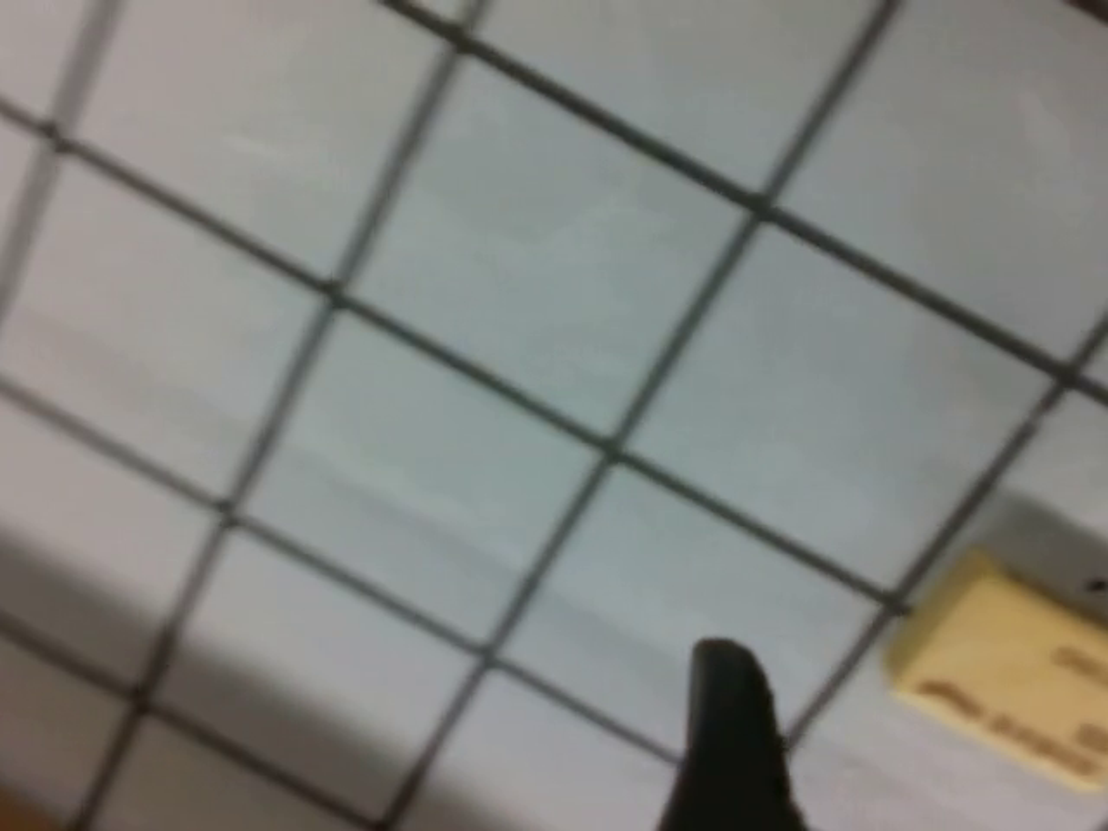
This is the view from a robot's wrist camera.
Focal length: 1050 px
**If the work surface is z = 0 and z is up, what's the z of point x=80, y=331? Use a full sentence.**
Measured up from the work surface, point x=80, y=331 is at 0.000 meters.

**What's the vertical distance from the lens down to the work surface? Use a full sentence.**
The lens's height over the work surface is 0.164 meters.

